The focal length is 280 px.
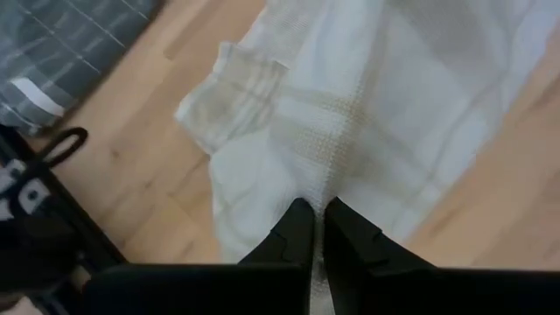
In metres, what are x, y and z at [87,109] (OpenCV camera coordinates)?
(-0.195, -0.051, 0.281)

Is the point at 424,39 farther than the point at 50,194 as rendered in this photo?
No

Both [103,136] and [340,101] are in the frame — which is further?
[103,136]

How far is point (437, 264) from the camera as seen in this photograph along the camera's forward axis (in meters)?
0.215

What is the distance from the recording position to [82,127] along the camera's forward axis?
0.279 m

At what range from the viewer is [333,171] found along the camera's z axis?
0.092 metres

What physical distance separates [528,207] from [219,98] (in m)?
0.259

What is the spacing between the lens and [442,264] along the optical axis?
8.42 inches

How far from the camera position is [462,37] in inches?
8.27

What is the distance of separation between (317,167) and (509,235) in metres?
0.203

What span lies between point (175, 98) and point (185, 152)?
0.054m

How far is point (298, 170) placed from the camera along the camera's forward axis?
0.319 feet

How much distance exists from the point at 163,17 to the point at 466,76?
0.914 ft

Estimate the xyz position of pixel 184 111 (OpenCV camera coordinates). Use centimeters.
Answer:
(-8.8, -4.4, 25.4)

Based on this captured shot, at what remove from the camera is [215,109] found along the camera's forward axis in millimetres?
247

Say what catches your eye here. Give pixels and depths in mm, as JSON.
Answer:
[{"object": "white towel", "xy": [325, 178], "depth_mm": 91}]

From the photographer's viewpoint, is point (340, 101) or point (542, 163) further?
point (542, 163)

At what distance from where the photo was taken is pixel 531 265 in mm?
204
